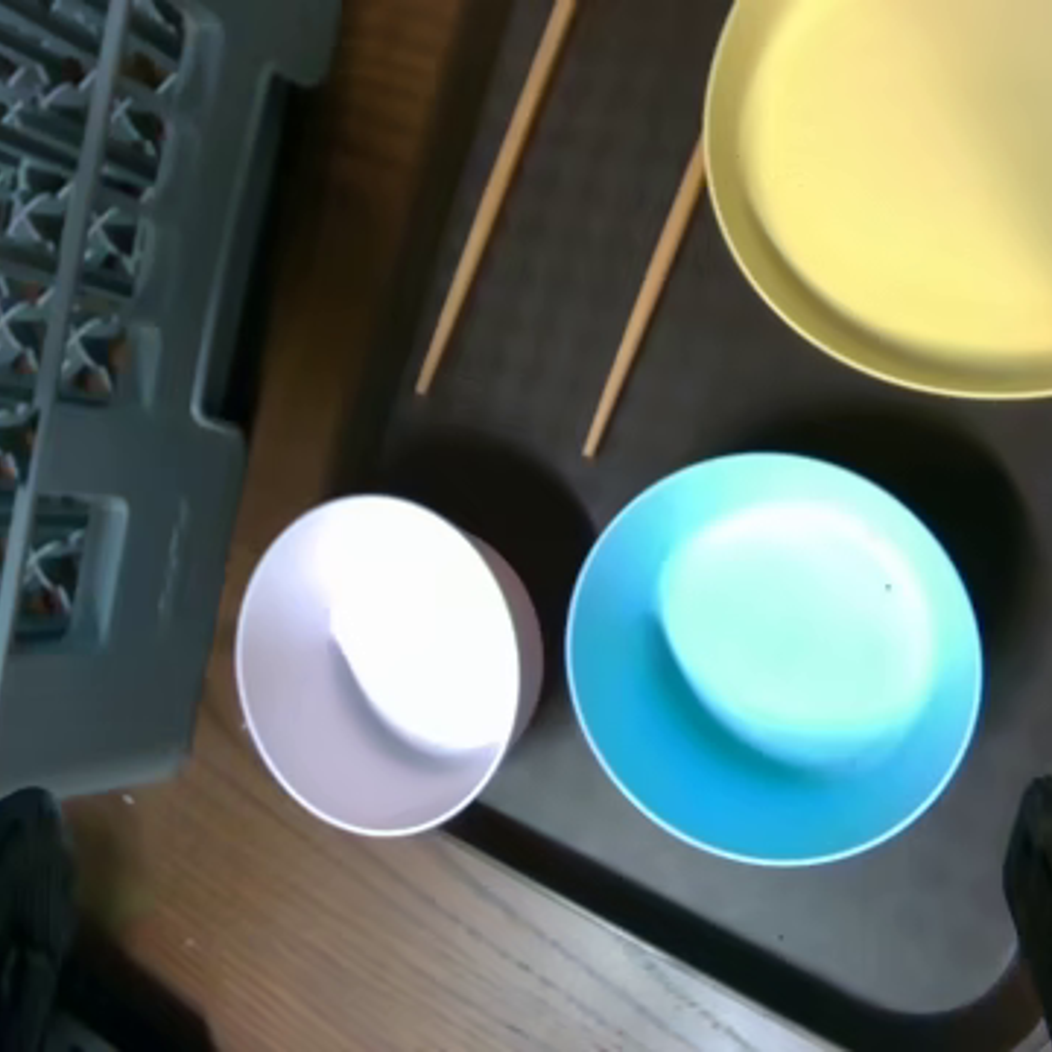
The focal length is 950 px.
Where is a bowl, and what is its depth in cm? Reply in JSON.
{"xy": [772, 623], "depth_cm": 31.7}
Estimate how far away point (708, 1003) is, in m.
0.331
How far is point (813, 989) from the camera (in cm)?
31.3
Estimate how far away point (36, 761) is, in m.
0.364
